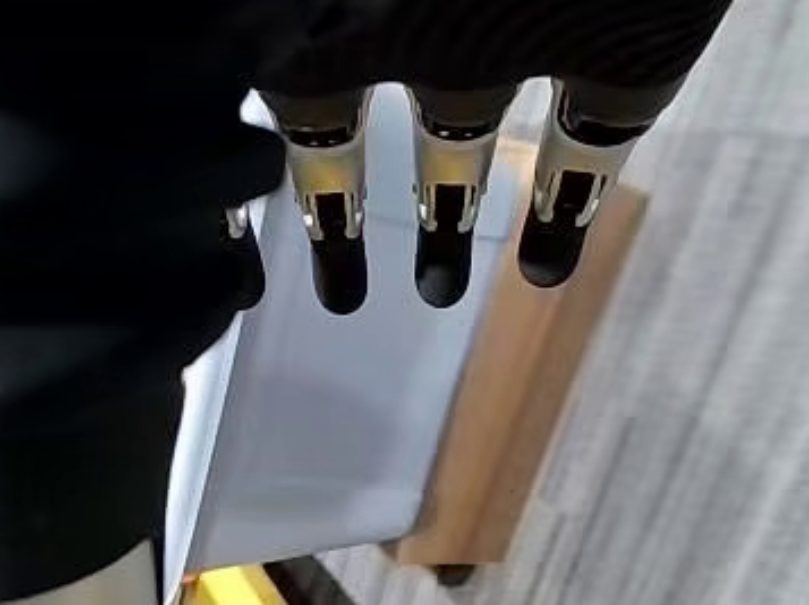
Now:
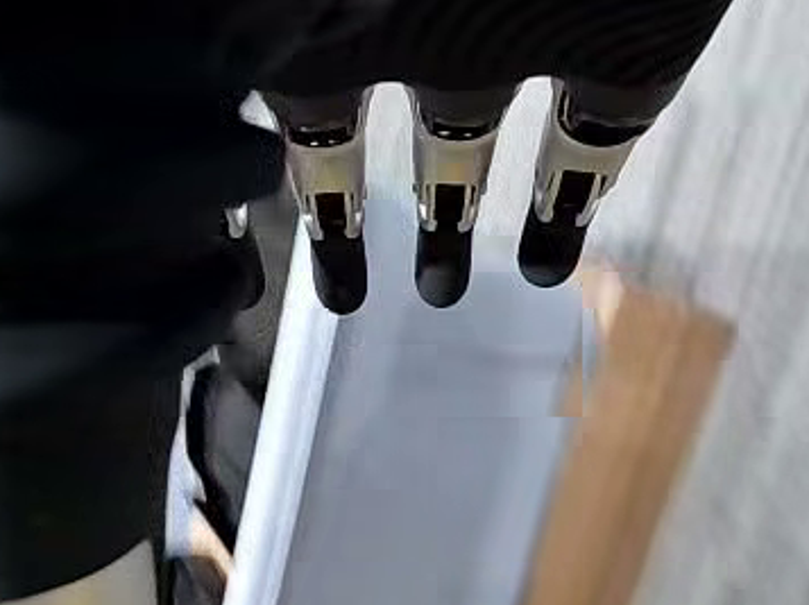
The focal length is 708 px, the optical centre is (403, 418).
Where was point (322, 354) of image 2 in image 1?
hidden
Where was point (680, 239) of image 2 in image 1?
hidden
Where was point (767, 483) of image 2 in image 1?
[661, 334]
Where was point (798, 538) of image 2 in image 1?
[680, 378]
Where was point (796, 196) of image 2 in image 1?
[712, 76]
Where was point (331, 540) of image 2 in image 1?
[282, 349]
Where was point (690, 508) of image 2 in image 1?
[599, 358]
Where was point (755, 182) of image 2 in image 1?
hidden
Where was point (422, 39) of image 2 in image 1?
on the gripper
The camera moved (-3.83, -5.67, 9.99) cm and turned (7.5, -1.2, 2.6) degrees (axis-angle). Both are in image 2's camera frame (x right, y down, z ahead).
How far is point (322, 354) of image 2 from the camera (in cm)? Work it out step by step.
Match in image 1: hidden, so can't triangulate
Depth by eye ≈ 41.2 cm
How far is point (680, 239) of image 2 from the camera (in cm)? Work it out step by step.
Match in image 1: hidden, so can't triangulate
Depth by eye ≈ 67.5 cm
